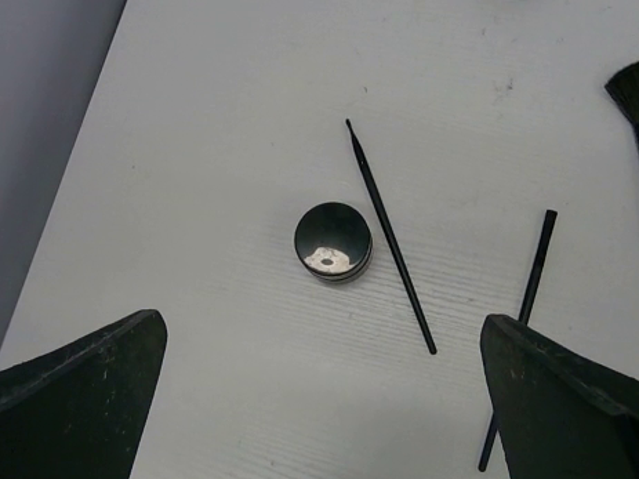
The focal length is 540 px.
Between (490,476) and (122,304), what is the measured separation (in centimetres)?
25.5

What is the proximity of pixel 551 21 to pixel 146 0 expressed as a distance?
291 millimetres

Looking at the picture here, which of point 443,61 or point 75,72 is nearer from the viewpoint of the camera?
point 443,61

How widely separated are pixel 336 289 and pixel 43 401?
255 mm

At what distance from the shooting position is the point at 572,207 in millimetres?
330

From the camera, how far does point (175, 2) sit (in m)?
0.409

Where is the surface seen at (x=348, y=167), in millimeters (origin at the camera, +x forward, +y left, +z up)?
(358, -19, 47)

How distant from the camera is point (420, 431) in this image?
0.313 meters

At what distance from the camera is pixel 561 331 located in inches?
12.34

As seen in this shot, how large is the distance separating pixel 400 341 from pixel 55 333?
22.9 cm

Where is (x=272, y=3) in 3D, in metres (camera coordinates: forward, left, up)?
(0.396, 0.033, 0.170)

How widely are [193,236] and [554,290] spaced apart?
232mm

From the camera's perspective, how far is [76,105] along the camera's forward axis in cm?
42.1

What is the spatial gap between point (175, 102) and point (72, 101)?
0.092m

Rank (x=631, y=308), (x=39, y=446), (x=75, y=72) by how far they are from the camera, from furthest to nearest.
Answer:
1. (x=75, y=72)
2. (x=631, y=308)
3. (x=39, y=446)

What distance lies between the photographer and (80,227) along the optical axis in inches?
14.91

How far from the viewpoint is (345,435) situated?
0.319 metres

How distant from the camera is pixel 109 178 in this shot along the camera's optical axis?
384 mm

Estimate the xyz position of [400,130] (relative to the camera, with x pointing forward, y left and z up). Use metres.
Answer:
(0.359, -0.054, 0.072)

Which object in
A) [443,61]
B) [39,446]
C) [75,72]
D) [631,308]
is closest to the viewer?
[39,446]

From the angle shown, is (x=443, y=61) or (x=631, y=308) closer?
(x=631, y=308)

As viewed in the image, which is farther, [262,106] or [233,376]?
[262,106]

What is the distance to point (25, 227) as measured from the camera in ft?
1.331
